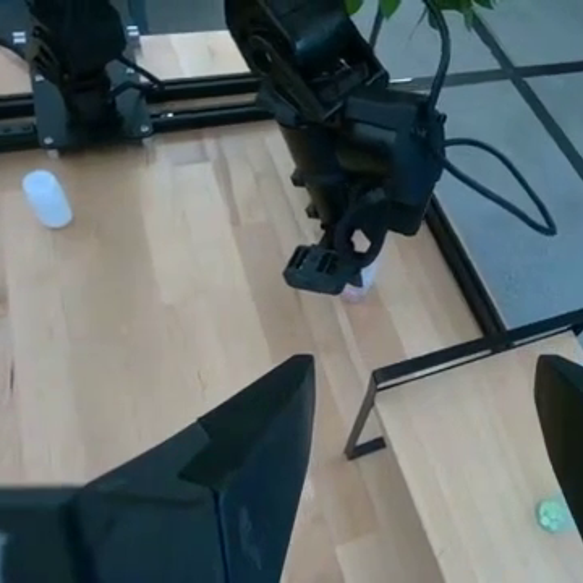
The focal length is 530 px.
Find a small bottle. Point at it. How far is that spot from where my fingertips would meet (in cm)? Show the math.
Where the fingertips would meet: pixel (421, 378), depth: about 10.9 cm
Small bottle: pixel (42, 188), depth: about 53.7 cm
Ahead = object depth - fingertip depth = 53.7 - 10.9 = 42.8 cm
Right of the fingertips: about -34.8 cm
Down from the fingertips: about -12.2 cm
Straight-line distance = sqrt(ahead^2 + right^2 + down^2) = sqrt(42.8^2 + (-34.8)^2 + (-12.2)^2) = 56.5 cm
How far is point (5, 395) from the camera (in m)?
0.484
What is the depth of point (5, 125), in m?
0.605
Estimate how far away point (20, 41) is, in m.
0.691
